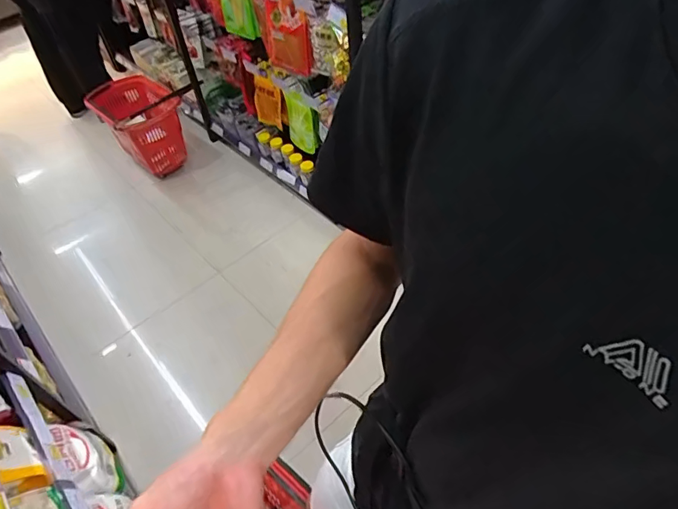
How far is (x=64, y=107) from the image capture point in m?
2.423

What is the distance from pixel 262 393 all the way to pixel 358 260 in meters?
0.146

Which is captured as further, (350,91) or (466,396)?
(350,91)

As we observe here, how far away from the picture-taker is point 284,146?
200.9cm

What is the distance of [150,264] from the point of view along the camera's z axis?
6.086ft

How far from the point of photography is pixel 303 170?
189.9cm

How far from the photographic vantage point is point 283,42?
5.120 feet

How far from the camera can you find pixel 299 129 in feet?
6.115

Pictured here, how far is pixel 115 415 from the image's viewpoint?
1.668 metres

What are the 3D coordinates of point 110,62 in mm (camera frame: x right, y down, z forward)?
(-1203, -1010, 2480)

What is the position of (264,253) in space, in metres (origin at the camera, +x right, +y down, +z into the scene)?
(-0.300, -0.004, 1.897)

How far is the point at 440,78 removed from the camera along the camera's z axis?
23.3cm

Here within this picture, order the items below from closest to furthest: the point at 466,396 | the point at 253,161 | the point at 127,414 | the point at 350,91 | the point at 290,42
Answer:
the point at 466,396, the point at 350,91, the point at 290,42, the point at 127,414, the point at 253,161

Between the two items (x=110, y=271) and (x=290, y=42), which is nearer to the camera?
(x=290, y=42)

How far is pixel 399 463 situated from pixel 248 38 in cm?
176.5

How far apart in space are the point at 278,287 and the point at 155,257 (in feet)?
1.661

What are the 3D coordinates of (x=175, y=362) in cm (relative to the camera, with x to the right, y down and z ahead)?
(-62.6, 41.3, 180.4)

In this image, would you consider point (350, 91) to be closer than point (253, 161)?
Yes

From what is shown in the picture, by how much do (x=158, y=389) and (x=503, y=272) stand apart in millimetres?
1772

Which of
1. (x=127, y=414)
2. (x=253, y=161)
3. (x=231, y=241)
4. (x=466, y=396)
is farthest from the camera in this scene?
(x=253, y=161)

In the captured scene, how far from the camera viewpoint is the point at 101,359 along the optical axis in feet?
5.424

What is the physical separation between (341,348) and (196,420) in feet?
5.362

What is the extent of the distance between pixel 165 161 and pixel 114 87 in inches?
14.72
